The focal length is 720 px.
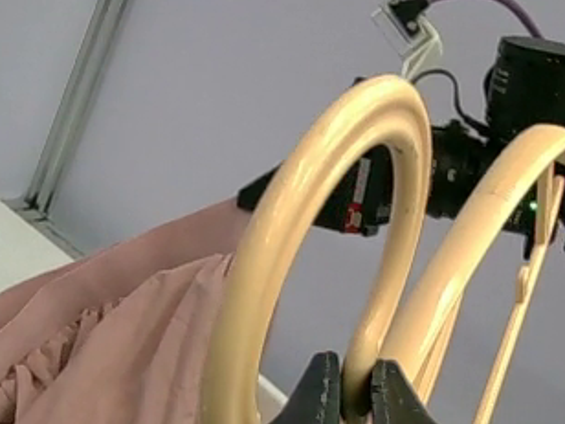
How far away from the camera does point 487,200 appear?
146 millimetres

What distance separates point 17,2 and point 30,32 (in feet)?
0.161

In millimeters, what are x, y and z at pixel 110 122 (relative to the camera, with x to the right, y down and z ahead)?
(-247, -128, 1100)

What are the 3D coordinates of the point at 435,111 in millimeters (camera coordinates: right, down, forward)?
(185, -121, 860)

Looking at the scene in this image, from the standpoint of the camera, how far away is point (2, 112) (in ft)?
3.353

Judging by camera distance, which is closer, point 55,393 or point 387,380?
point 387,380

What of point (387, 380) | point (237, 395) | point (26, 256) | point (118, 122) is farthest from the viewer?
point (118, 122)

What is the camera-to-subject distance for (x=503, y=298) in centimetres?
84.4

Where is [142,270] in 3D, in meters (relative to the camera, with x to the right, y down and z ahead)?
(-0.099, 0.043, 0.527)

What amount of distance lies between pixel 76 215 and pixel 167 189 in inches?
7.17

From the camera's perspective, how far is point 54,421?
53.0 centimetres

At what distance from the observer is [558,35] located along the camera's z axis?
0.786m

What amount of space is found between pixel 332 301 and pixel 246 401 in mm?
872

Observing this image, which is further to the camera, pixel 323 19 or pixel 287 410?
pixel 323 19

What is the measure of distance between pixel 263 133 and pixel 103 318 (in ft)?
1.633

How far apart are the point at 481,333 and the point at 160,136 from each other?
0.529m

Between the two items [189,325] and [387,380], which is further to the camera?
[189,325]

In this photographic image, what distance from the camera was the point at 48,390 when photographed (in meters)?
0.537

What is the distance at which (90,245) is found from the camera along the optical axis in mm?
1152

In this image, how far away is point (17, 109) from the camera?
1042 millimetres

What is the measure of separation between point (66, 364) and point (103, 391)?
35mm

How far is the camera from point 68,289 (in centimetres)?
53.1

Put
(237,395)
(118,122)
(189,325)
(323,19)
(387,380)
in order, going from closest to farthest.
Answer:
(237,395), (387,380), (189,325), (323,19), (118,122)
